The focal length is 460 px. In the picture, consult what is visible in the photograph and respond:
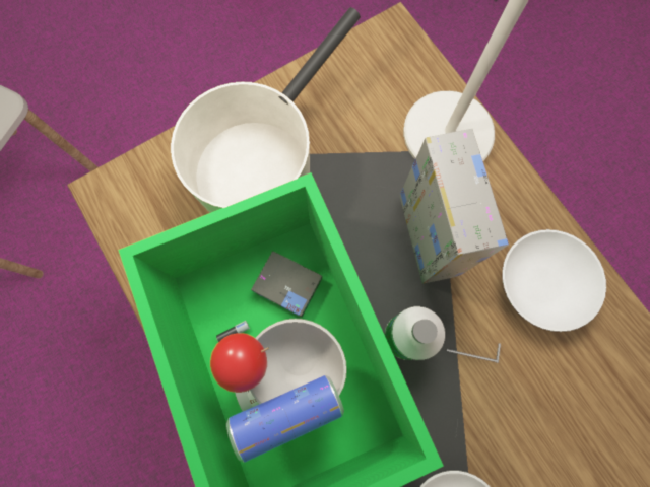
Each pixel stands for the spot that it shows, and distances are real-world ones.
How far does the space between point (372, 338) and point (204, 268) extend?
319 mm

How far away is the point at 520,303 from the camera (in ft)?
2.333

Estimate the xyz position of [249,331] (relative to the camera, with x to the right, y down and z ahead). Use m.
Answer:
(-0.117, 0.136, 0.713)

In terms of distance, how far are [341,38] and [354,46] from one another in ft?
0.525

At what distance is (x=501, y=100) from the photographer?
1.640 meters

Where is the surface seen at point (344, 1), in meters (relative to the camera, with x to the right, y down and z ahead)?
(0.075, -0.918, 1.747)

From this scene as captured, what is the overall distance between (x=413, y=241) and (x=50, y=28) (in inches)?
68.21

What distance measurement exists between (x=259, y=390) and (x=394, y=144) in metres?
0.457

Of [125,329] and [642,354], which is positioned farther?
[125,329]

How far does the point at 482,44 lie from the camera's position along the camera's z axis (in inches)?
66.83

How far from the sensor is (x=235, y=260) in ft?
2.429

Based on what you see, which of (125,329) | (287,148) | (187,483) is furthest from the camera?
(125,329)

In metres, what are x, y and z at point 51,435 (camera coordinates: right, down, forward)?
(-0.818, 0.575, 1.378)

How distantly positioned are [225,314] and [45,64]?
59.54 inches

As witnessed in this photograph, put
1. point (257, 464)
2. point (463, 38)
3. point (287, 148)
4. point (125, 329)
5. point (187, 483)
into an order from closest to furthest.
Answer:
point (257, 464) < point (287, 148) < point (187, 483) < point (125, 329) < point (463, 38)

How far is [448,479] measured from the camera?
0.649 metres

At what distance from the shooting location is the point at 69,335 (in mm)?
1450

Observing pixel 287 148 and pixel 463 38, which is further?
pixel 463 38

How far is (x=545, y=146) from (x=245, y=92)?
1257mm

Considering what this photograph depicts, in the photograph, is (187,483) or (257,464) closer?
(257,464)

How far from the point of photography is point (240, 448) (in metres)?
0.521

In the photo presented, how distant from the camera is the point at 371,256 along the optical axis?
0.743 m

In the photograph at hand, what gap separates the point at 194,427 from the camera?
53.8 cm
